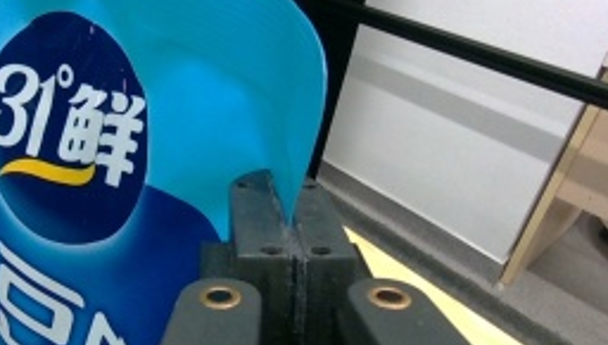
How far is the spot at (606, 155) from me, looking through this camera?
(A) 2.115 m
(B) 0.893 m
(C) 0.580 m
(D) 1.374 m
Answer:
D
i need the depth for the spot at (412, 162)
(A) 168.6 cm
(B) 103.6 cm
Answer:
A
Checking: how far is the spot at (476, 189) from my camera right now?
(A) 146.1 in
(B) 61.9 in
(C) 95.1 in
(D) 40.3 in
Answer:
B
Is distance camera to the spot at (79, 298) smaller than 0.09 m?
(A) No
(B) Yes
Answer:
A
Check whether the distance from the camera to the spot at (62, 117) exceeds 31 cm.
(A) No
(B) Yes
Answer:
A
